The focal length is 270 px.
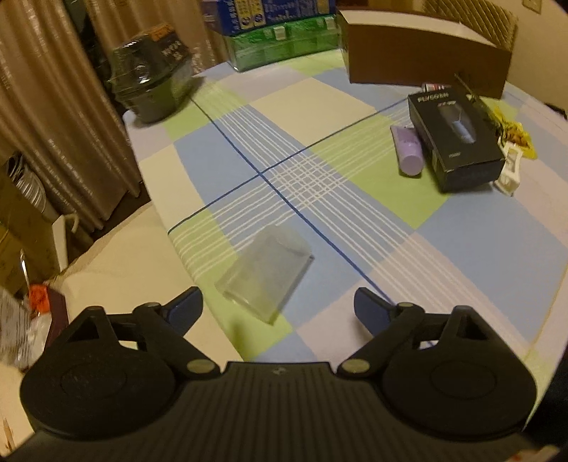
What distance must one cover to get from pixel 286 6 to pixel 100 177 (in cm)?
110.4

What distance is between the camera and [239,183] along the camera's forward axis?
1.037 feet

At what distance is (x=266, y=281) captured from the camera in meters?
0.24

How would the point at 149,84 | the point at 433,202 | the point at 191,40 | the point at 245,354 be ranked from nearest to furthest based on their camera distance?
the point at 245,354
the point at 433,202
the point at 149,84
the point at 191,40

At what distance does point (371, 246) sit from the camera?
0.799ft

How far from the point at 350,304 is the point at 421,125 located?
224 millimetres

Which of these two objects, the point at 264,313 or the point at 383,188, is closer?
the point at 264,313

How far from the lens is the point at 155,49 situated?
0.34 meters

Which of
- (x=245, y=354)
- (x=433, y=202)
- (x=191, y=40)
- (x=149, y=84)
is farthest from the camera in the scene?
(x=191, y=40)

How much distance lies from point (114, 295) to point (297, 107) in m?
0.58

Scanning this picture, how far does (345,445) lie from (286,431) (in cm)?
1.2

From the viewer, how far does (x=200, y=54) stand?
1.07 metres

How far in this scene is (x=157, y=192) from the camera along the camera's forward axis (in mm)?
327

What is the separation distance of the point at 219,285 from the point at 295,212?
109mm

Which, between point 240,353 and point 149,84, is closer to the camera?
point 240,353

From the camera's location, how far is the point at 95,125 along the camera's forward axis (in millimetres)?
898

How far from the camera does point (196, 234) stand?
0.28m

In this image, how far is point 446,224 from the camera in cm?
24.3

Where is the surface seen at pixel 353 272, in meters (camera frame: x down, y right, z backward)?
(0.038, 0.065, -0.232)

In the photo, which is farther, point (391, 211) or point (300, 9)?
point (300, 9)

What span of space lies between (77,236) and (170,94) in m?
0.85

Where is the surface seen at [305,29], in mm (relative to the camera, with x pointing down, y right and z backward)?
(-468, 56, -486)

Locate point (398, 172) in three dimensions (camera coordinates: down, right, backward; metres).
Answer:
(-0.070, 0.141, -0.292)
